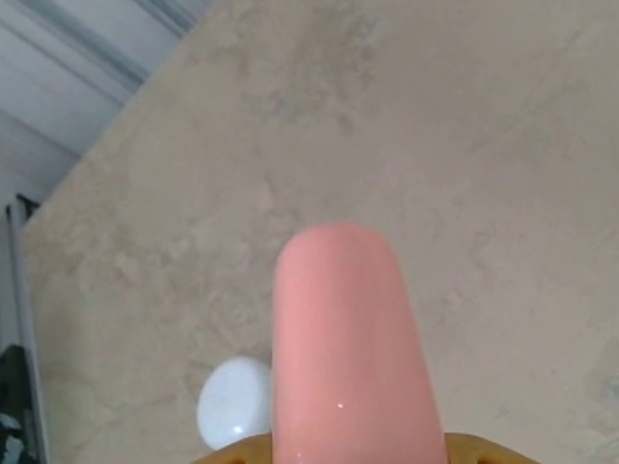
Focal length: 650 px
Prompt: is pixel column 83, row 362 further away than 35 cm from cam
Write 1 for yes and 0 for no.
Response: 1

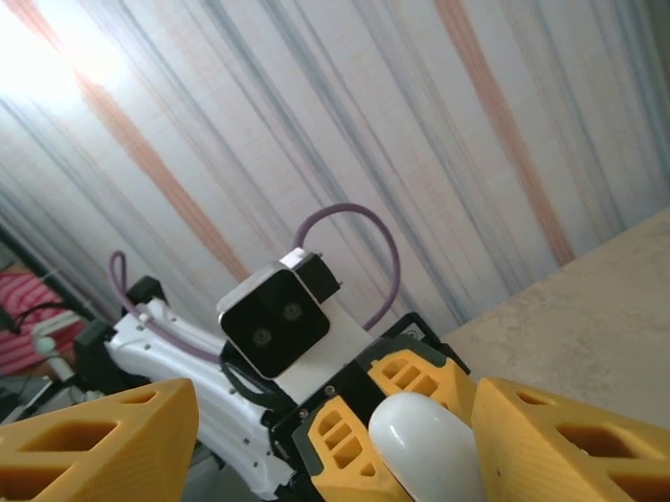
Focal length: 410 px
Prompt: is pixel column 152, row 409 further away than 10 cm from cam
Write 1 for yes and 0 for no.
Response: 0

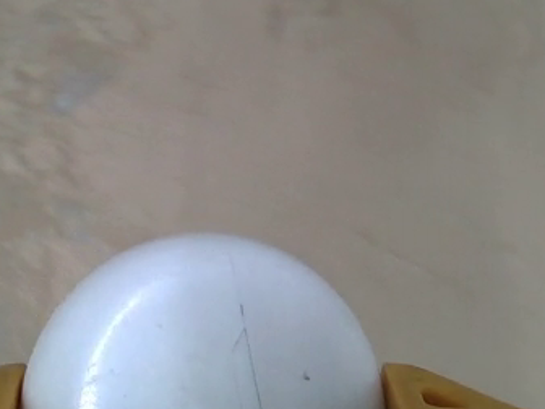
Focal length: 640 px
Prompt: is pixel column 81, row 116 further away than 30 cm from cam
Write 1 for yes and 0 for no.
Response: 0

